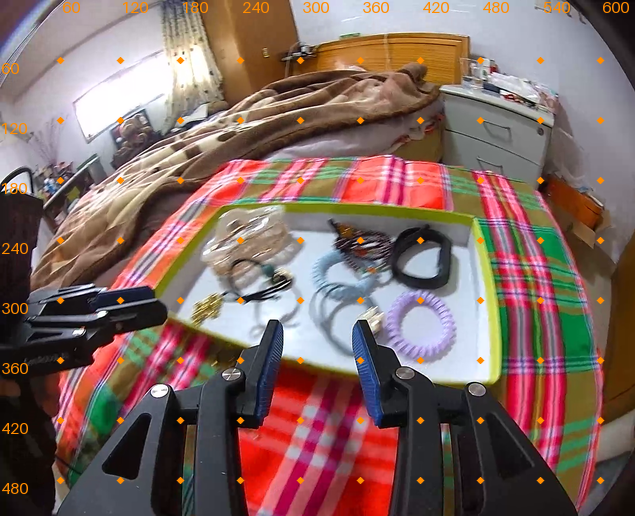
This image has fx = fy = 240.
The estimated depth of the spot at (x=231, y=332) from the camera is 190 millimeters.
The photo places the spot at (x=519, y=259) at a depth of 180 millimeters.
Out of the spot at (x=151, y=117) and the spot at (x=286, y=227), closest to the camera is the spot at (x=286, y=227).
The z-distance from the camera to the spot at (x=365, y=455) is 115 millimeters.
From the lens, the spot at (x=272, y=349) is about 95 millimeters away.
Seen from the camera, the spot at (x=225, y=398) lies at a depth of 64 millimeters.
